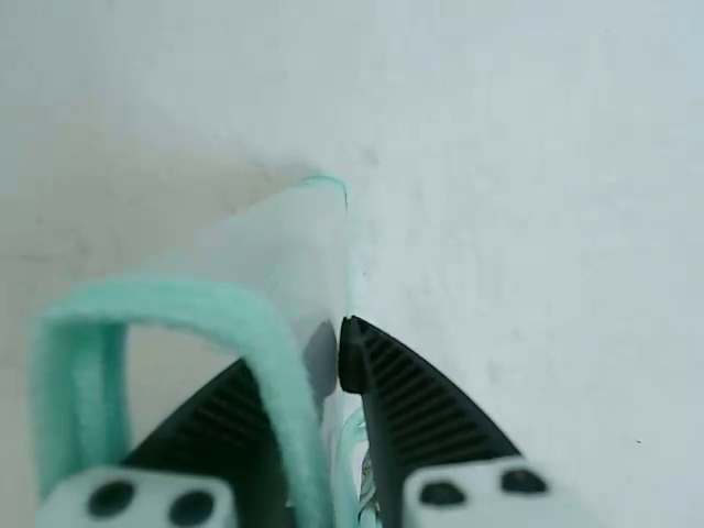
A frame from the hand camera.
I want to know how far the spot at (45, 152) is from the camera.
28.1 cm from the camera.
I need to know if the spot at (210, 174) is closer than 20 cm to the camera.
nope
From where this photo was taken, how far away is the spot at (393, 469)?
The camera is 8.8 cm from the spot at (393, 469).
Of the spot at (637, 158) and the spot at (425, 465), which sits deeper in the scene?
It would be the spot at (637, 158).
How far would I have to move to get from the spot at (448, 21) to the spot at (393, 469) in a straight line?
Somewhere around 25.6 cm.
The spot at (448, 21) vs the spot at (116, 475), which is nearer the lens?
Going with the spot at (116, 475).
Tell me how far it is between the spot at (116, 475) and the spot at (425, 465).
5.0 cm or so.
